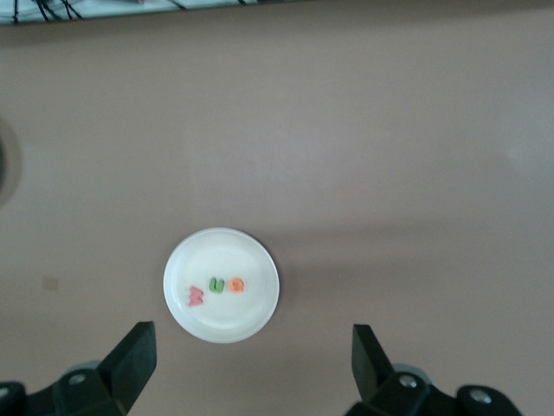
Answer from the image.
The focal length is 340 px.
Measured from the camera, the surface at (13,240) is 23.8 inches away.
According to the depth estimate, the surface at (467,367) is 23.0 inches from the camera.
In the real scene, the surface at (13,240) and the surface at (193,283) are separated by 13.5 inches, point to point.
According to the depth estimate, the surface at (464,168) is 22.2 inches from the camera.
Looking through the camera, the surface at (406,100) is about 22.0 inches away.
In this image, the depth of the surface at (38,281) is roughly 24.0 inches.
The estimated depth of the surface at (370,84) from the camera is 22.1 inches.
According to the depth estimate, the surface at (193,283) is 23.2 inches from the camera.
